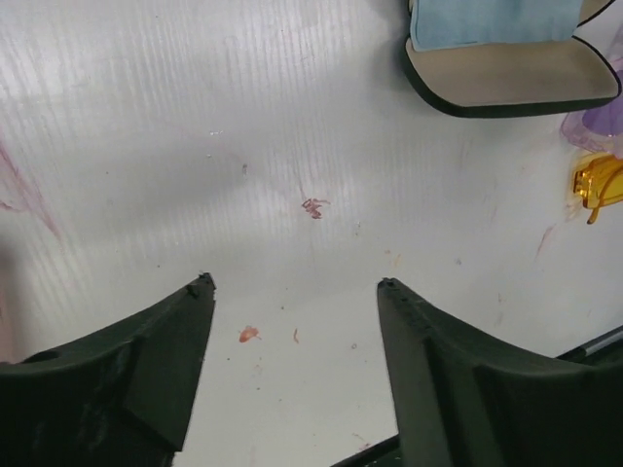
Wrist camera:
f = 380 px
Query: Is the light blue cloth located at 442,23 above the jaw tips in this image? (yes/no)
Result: yes
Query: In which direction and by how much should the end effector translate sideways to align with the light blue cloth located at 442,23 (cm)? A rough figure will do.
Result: 8 to the right
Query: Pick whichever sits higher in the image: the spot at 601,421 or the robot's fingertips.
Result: the robot's fingertips
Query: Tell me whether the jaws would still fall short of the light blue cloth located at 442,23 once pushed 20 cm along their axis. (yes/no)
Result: no
